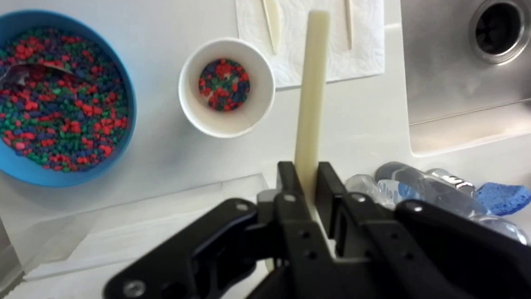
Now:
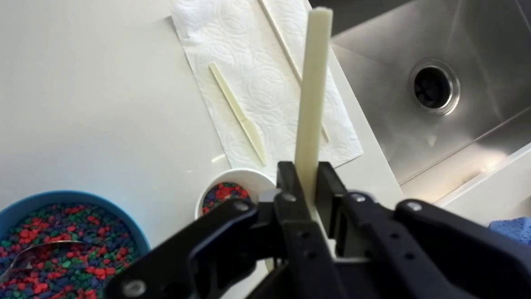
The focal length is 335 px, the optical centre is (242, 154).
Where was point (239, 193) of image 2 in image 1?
[239, 74]
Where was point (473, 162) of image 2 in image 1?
[504, 124]
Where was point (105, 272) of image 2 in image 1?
[92, 110]
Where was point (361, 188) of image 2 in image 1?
[367, 108]
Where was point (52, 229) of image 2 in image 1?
[47, 53]
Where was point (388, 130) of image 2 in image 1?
[431, 64]
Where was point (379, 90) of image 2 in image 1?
[437, 14]
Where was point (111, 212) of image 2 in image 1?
[106, 53]
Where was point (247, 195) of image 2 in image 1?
[247, 79]
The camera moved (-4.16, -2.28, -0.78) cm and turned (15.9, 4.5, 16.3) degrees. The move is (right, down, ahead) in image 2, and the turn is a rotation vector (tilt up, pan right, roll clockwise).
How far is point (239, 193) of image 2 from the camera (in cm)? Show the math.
Same point in image 1: (239, 74)
Lens distortion: small
With the camera's turn undone = (239, 74) rotated by (-15.9, -4.5, -16.3) degrees = (204, 175)
Shift in x = 204 - 239 = -35 px
Pixels from centre = 204 - 242 = -38 px
Depth = (focal length * move right - pixels from centre * move ahead) / shift = (335 * (-4.16) - (-38) * (-0.78)) / (-35) = (-1393.6 - 29.64) / (-35) = -1423.24 / (-35) = 40.7 cm
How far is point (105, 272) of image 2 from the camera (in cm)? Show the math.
Same point in image 1: (92, 110)
Lens distortion: small
With the camera's turn undone = (92, 110) rotated by (-15.9, -4.5, -16.3) degrees = (63, 253)
Shift in x = 63 - 105 = -42 px
Pixels from centre = 63 - 242 = -179 px
Depth = (focal length * move right - pixels from centre * move ahead) / shift = (335 * (-4.16) - (-179) * (-0.78)) / (-42) = (-1393.6 - 139.62) / (-42) = -1533.22 / (-42) = 36.5 cm
